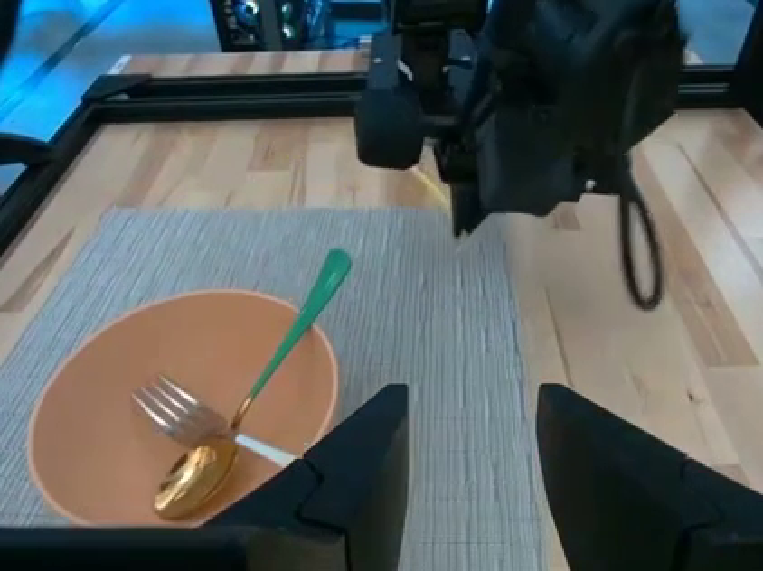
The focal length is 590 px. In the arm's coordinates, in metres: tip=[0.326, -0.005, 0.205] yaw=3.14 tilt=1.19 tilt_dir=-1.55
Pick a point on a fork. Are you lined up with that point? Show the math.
Fork: pixel (167, 411)
Going straight down, the gripper lands: below the picture
Error right in the picture ≈ -0.167 m
Error up in the picture ≈ 0.141 m
Picture right, in the arm's axes = (cos(yaw), sin(yaw)) = (cos(3.14), sin(3.14)) = (-1.000, 0.002)
Picture up, in the arm's axes = (-sin(yaw), cos(yaw)) = (-0.002, -1.000)
Move = error right × picture right + error up × picture up = -0.167 × (-1.000, 0.002) + 0.141 × (-0.002, -1.000) = (0.167, -0.141) m
Goal = tip + move = (0.326, -0.005) + (0.167, -0.141) = (0.493, -0.146) m
Distance to move = √(0.167² + (-0.141)²) = 0.219 m
Lined up (within 0.02 m)? 0.219 ≥ 0.02, so no
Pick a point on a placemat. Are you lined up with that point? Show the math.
Placemat: pixel (438, 344)
Going straight down, the gripper lands: below the picture
Error right in the picture ≈ -0.014 m
Error up in the picture ≈ 0.222 m
Picture right, in the arm's axes = (cos(yaw), sin(yaw)) = (cos(3.14), sin(3.14)) = (-1.000, 0.002)
Picture up, in the arm's axes = (-sin(yaw), cos(yaw)) = (-0.002, -1.000)
Move = error right × picture right + error up × picture up = -0.014 × (-1.000, 0.002) + 0.222 × (-0.002, -1.000) = (0.014, -0.222) m
Goal = tip + move = (0.326, -0.005) + (0.014, -0.222) = (0.340, -0.227) m
Distance to move = √(0.014² + (-0.222)²) = 0.222 m
Lined up (within 0.02 m)? 0.222 ≥ 0.02, so no
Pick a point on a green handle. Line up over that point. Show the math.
Green handle: pixel (284, 344)
Going straight down, the gripper lands: below the picture
Error right in the picture ≈ -0.096 m
Error up in the picture ≈ 0.160 m
Picture right, in the arm's axes = (cos(yaw), sin(yaw)) = (cos(3.14), sin(3.14)) = (-1.000, 0.002)
Picture up, in the arm's axes = (-sin(yaw), cos(yaw)) = (-0.002, -1.000)
Move = error right × picture right + error up × picture up = -0.096 × (-1.000, 0.002) + 0.160 × (-0.002, -1.000) = (0.096, -0.160) m
Goal = tip + move = (0.326, -0.005) + (0.096, -0.160) = (0.422, -0.165) m
Distance to move = √(0.096² + (-0.160)²) = 0.187 m
Lined up already (within 0.02 m)? 0.187 ≥ 0.02, so no
